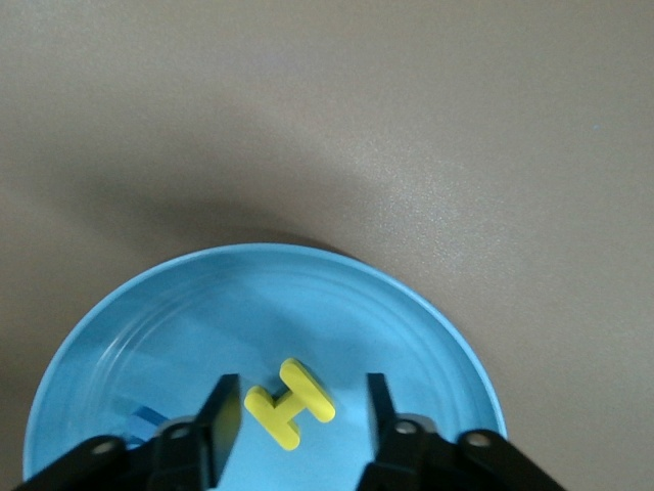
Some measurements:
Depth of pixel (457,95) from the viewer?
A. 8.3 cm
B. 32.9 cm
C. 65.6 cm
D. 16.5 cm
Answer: D
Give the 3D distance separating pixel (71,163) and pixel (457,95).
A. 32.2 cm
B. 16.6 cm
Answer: B
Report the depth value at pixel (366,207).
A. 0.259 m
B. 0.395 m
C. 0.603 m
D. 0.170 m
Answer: D
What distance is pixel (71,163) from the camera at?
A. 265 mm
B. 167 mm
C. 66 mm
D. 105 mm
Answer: B
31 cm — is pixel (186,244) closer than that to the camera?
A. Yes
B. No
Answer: A
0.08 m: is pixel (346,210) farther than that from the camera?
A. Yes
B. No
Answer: A
